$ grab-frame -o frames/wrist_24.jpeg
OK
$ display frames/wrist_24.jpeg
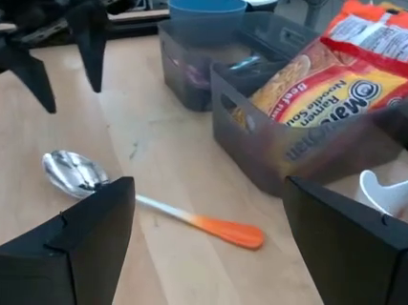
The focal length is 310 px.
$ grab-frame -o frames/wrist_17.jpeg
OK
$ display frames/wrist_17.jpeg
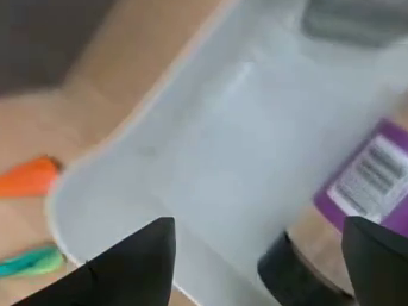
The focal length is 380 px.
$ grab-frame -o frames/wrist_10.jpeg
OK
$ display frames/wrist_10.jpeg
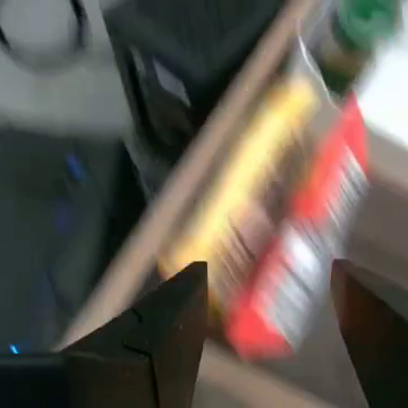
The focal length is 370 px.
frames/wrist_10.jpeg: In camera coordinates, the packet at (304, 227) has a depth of 16.2 cm.
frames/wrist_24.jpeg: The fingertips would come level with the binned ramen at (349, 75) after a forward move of 18.3 cm.
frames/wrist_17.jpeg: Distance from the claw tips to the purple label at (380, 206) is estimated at 7.0 cm.
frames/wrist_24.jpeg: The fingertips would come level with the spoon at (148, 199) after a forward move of 13.7 cm.
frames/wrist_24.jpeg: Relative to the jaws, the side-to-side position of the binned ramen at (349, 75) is 14.4 cm to the right.
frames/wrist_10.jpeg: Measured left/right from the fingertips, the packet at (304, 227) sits 2.1 cm to the right.
